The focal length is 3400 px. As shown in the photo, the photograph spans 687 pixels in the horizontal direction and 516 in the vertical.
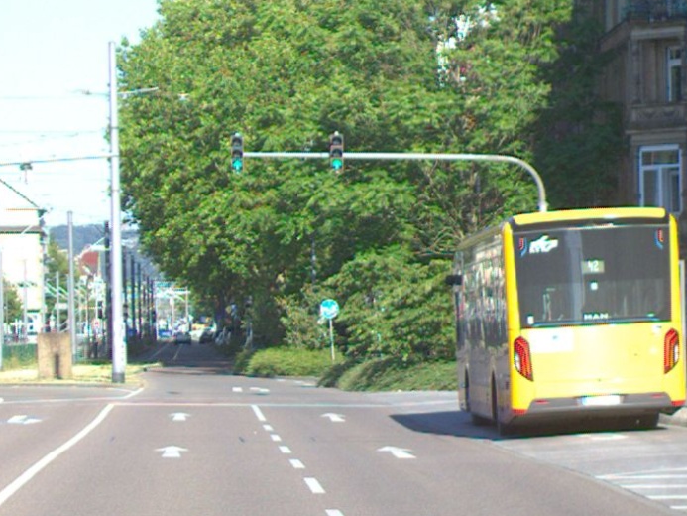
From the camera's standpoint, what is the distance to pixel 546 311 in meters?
49.0

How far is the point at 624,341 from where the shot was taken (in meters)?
48.9

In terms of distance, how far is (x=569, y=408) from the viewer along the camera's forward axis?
48954 millimetres

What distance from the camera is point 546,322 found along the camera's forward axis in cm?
4899
